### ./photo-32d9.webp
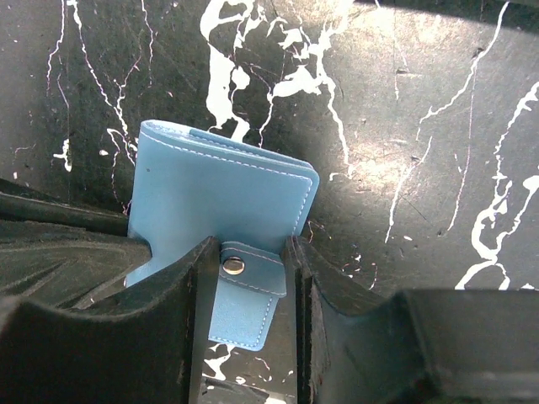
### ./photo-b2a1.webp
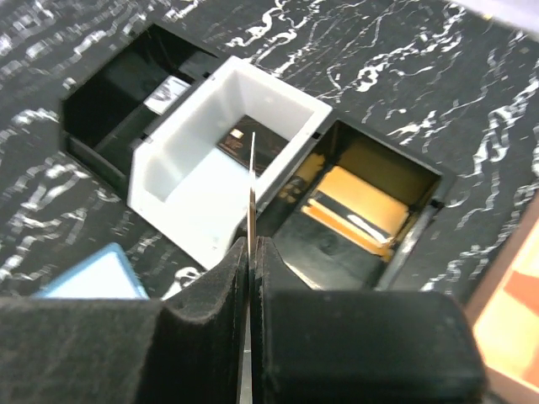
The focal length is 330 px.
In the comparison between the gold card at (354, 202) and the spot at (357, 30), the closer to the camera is the gold card at (354, 202).
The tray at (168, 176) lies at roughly 0.344 meters from the camera.
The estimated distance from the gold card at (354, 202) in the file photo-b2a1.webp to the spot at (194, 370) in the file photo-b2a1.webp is 0.314 meters.
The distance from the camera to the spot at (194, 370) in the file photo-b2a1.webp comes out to 0.041 meters.
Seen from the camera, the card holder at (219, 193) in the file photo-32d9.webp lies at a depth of 0.138 meters.
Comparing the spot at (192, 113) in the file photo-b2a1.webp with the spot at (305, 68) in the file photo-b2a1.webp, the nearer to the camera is the spot at (192, 113) in the file photo-b2a1.webp.
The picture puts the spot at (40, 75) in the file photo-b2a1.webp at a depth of 0.460 meters.
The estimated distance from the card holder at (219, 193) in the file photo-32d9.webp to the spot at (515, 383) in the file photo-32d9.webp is 0.119 meters.
